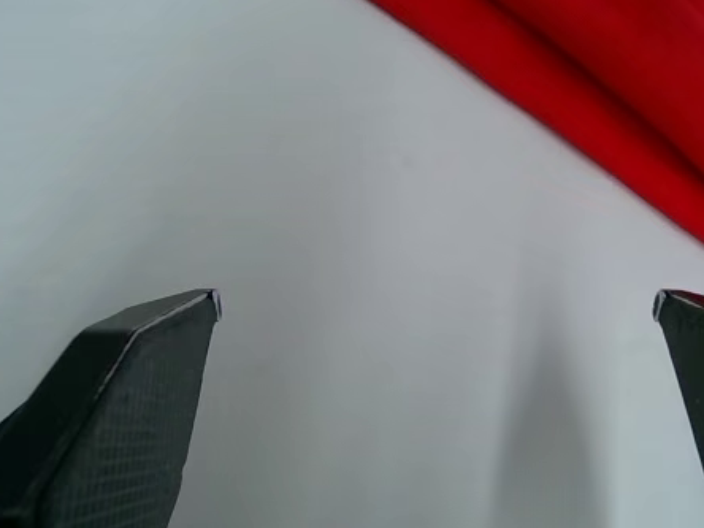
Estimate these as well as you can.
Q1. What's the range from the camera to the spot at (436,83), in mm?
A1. 154 millimeters, roughly.

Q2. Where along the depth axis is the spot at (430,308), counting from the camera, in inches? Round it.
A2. Maybe 5 inches.

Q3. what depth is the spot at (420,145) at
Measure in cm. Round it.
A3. Somewhere near 15 centimeters.

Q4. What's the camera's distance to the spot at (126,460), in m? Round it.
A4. It's 0.07 meters away.

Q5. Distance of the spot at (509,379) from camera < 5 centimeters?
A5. no

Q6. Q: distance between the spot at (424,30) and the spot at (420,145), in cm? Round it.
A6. The distance is about 4 centimeters.

